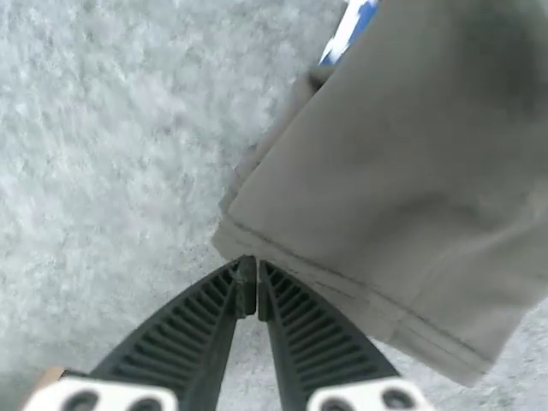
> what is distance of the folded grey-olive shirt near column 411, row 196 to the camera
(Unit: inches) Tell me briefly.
Estimated at 6.9 in.
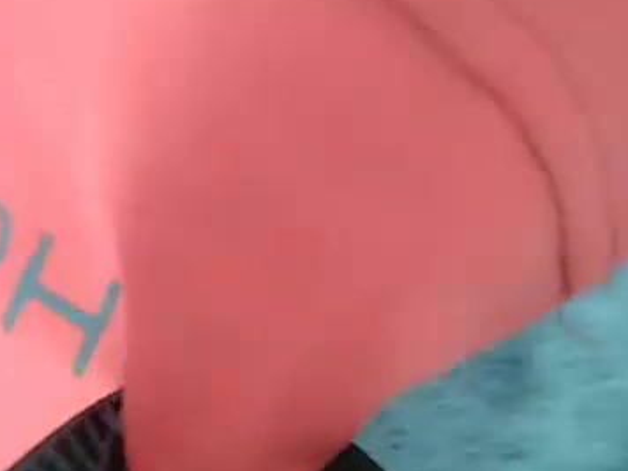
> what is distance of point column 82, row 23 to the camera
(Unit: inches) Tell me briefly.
Estimated at 5.1 in.
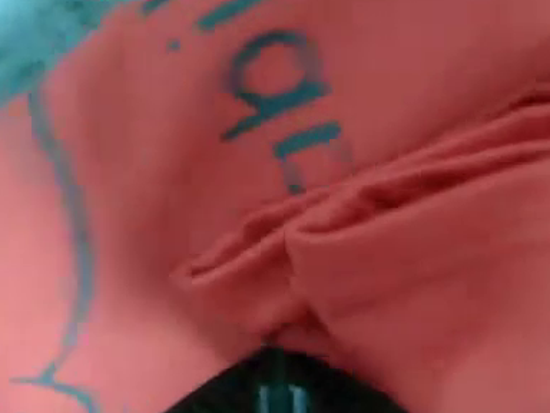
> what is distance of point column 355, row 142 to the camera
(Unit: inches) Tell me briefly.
Estimated at 4.6 in.
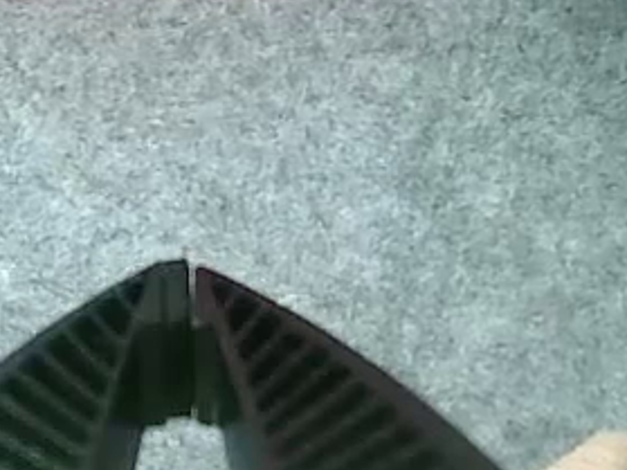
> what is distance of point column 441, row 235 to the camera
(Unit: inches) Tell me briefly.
Estimated at 9.1 in.
